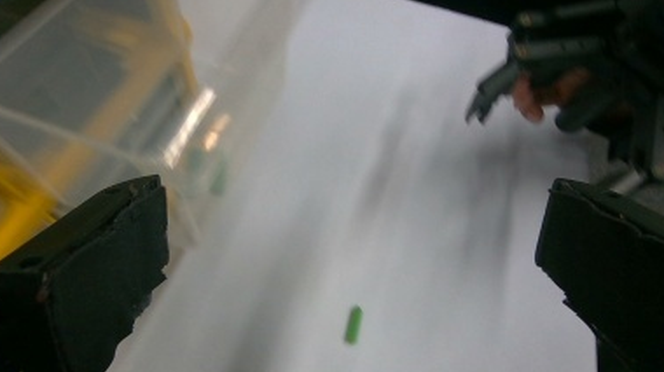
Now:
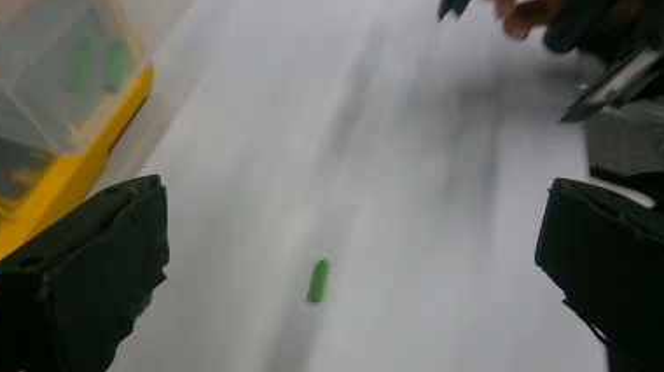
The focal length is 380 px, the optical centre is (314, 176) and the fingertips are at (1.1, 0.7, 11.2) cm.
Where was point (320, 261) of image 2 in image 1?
[354, 306]
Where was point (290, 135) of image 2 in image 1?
[330, 190]
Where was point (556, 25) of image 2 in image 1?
[567, 110]
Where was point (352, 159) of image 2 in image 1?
[383, 214]
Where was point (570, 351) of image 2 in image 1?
out of view
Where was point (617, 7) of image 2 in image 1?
[620, 108]
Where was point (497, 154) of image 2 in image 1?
[510, 215]
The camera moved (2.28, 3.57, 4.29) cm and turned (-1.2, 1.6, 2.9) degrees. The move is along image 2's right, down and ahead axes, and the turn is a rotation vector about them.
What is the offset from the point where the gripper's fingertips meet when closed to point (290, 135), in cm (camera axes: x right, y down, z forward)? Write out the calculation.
Same point in image 1: (330, 190)
Lens distortion: small
Without the rotation = (330, 190) rotated by (1.2, -1.6, -2.9) degrees = (320, 181)
Disparity in y = 181 - 135 = 46 px
Pixels from centre = 181 - 176 = 5 px
Depth = (focal length * move down - pixels from centre * move ahead) / disparity = (380 * 3.57 - 5 * 4.29) / 46 = (1356.6 - 21.45) / 46 = 1335.15 / 46 = 29.0 cm
Right of the camera = (x - centre x) * depth / focal length = (290 - 314) * 29.0 / 380 = -1.8 cm
Down from the camera = (y - centre y) * depth / focal length = (135 - 176) * 29.0 / 380 = -3.1 cm
From the fingertips = (right, down, depth) - fingertips = (-1.8, -3.1, 29.0) - (1.1, 0.7, 11.2) = (-2.9, -3.8, 17.8) cm
Between the fingers? no
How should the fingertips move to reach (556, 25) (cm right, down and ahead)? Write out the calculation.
Same point in image 1: (567, 110)
Lens distortion: small
Without the rotation = (567, 110) rotated by (1.2, -1.6, -2.9) degrees = (549, 91)
Disparity in y = 91 - 25 = 66 px
Pixels from centre = 91 - 176 = -85 px
Depth = (focal length * move down - pixels from centre * move ahead) / disparity = (380 * 3.57 - (-85) * 4.29) / 66 = (1356.6 - (-364.65)) / 66 = 1721.25 / 66 = 26.1 cm
Right of the camera ~ 16.9 cm
Down from the camera ~ -10.5 cm
From the fingertips = (right, down, depth) - fingertips = (16.9, -10.5, 26.1) - (1.1, 0.7, 11.2) = (15.8, -11.2, 14.9) cm
Between the fingers? no
